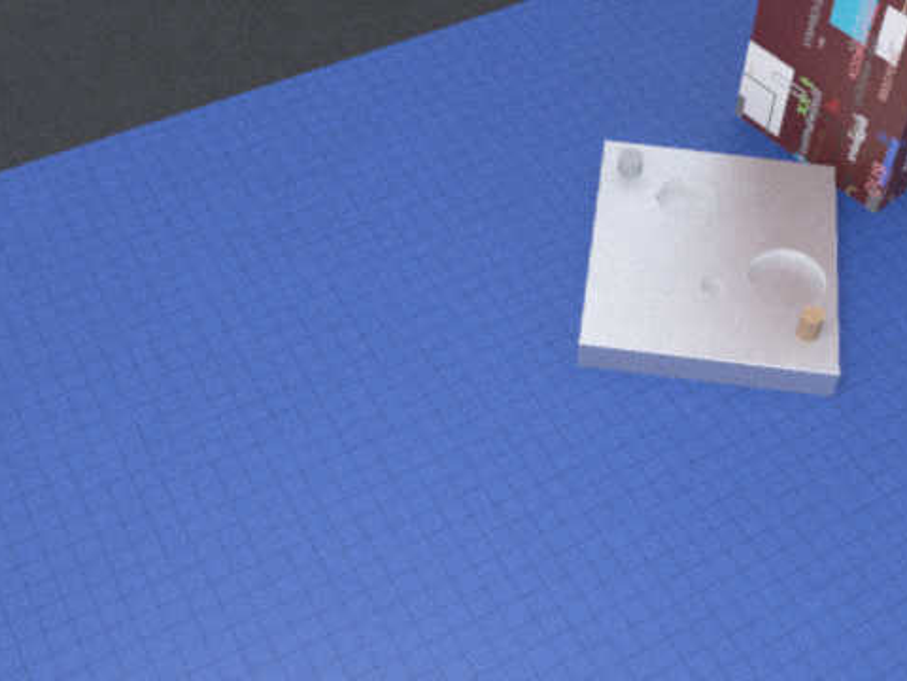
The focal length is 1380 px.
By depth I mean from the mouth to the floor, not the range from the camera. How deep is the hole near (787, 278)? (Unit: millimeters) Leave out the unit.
5

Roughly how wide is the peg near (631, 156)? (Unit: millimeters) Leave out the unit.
12

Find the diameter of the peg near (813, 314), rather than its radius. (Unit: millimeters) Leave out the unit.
10

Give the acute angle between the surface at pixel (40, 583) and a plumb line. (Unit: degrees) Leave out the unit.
90

